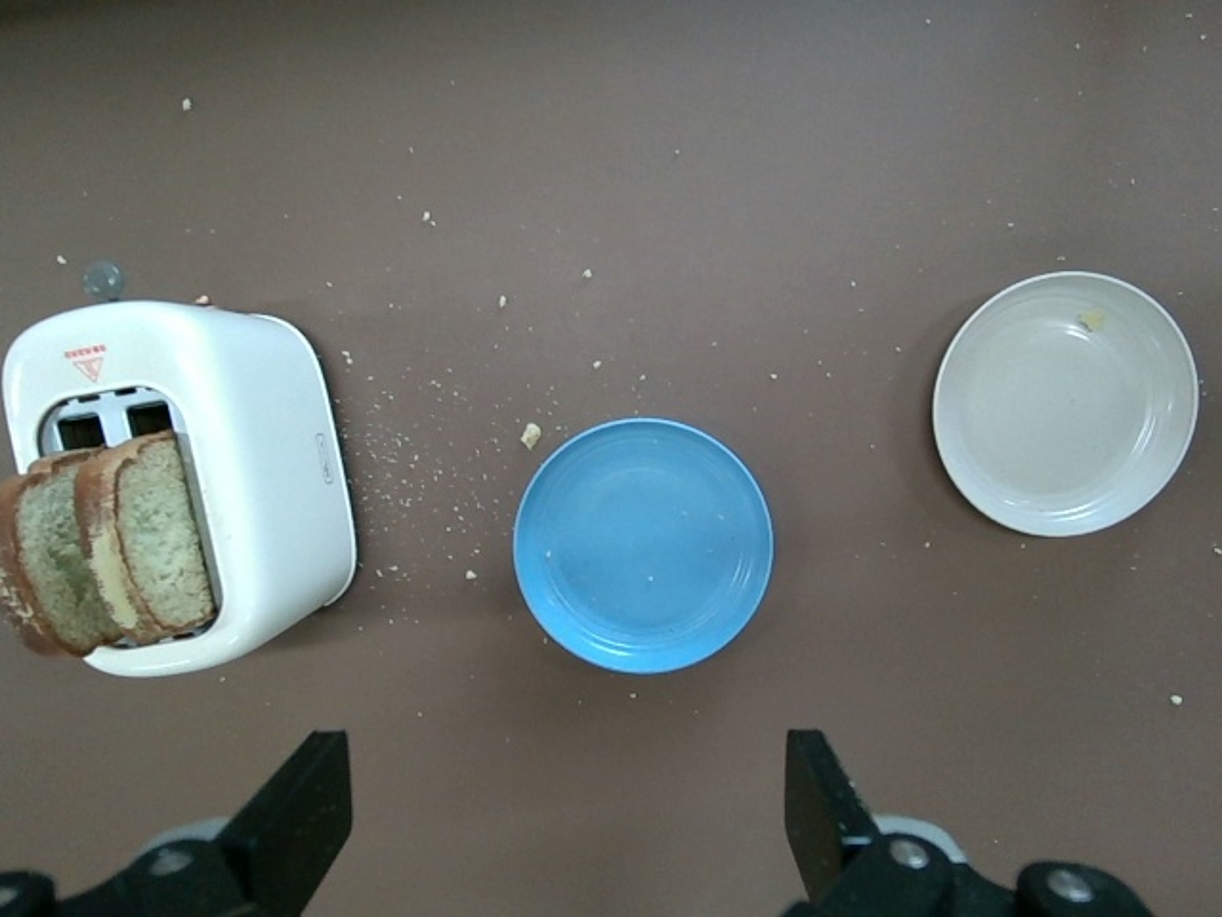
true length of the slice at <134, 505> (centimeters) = 11.1
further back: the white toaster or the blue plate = blue plate
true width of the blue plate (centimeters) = 19.8
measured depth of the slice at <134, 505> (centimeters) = 39.1
